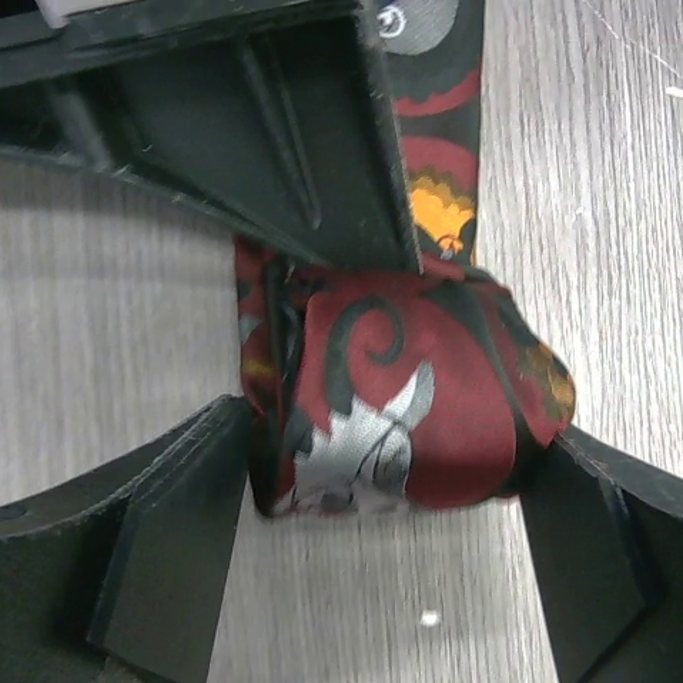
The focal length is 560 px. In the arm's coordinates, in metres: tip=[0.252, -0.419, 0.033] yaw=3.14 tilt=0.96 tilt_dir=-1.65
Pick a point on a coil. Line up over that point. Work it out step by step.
Coil: at (392, 398)
Spot straight below the gripper: (380, 412)
Error right in the image: about -0.002 m
Error up in the image: about 0.004 m
Image right, in the arm's axes = (cos(yaw), sin(yaw)) = (cos(3.14), sin(3.14)) = (-1.000, 0.002)
Image up, in the arm's axes = (-sin(yaw), cos(yaw)) = (-0.002, -1.000)
Move = error right * image right + error up * image up = -0.002 * (-1.000, 0.002) + 0.004 * (-0.002, -1.000) = (0.002, -0.004) m
Target = tip + move = (0.252, -0.419) + (0.002, -0.004) = (0.254, -0.423) m
Length of the move = sqrt(0.002^2 + (-0.004)^2) = 0.004 m
Lined up before the move (within 0.02 m)? 0.004 < 0.02, so yes
